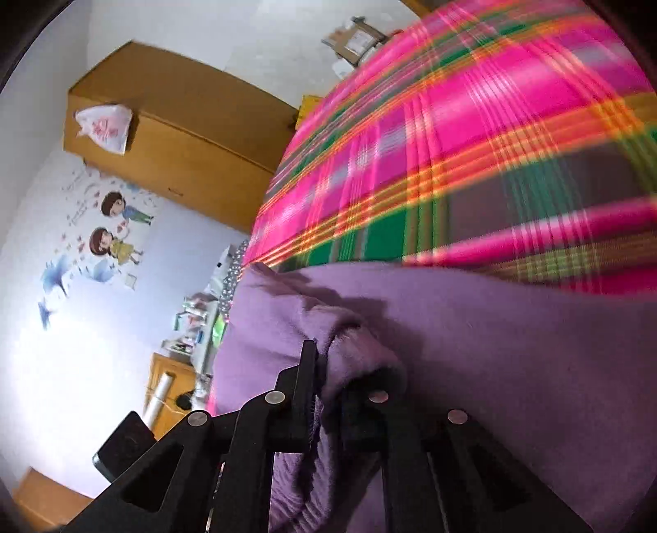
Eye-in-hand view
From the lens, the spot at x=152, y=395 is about 1206 mm away.
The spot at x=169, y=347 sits 1394 mm from the camera.
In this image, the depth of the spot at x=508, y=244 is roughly 88 mm.
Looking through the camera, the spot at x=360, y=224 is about 185 mm away.
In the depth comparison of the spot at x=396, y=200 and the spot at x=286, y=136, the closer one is the spot at x=396, y=200.
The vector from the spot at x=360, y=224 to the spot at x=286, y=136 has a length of 1323 mm.
